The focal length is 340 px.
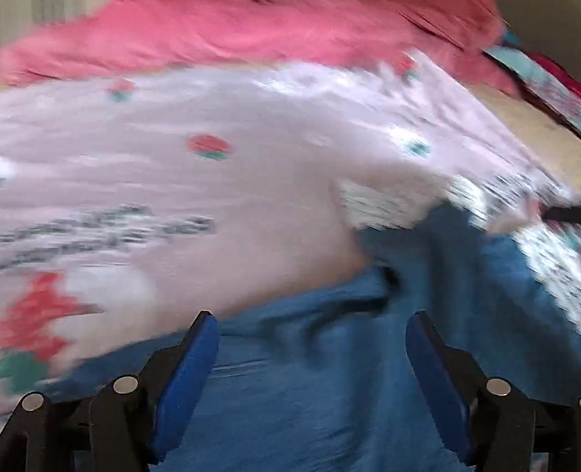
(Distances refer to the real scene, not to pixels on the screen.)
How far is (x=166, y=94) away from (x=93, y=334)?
0.44 meters

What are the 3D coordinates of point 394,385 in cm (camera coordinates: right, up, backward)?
(6.9, -10.1, -20.8)

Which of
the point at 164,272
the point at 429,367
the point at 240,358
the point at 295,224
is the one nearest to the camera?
the point at 429,367

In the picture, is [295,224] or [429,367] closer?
[429,367]

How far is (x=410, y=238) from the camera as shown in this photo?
0.31 meters

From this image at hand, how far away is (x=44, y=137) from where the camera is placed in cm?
39.8

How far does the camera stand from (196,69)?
0.59 meters

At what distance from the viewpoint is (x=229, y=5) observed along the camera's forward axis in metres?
0.76

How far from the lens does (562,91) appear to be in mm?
829

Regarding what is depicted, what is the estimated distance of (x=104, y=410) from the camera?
0.212 ft

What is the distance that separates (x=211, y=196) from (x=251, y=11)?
66.8cm

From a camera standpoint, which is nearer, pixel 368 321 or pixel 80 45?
pixel 368 321

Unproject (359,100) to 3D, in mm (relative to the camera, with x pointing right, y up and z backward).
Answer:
(126, 252, -593)

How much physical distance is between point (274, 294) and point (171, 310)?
83 millimetres

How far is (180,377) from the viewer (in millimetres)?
83

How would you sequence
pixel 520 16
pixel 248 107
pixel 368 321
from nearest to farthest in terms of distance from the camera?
pixel 368 321
pixel 248 107
pixel 520 16

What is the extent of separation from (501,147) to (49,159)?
2.405ft

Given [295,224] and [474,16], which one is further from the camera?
[474,16]

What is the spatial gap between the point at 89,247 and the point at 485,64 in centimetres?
128.8

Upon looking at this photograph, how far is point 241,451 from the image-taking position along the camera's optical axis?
6.42 inches

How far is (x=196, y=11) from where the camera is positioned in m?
0.69

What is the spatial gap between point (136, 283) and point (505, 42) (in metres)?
1.77

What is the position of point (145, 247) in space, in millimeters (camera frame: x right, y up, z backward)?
(-131, -11, -290)
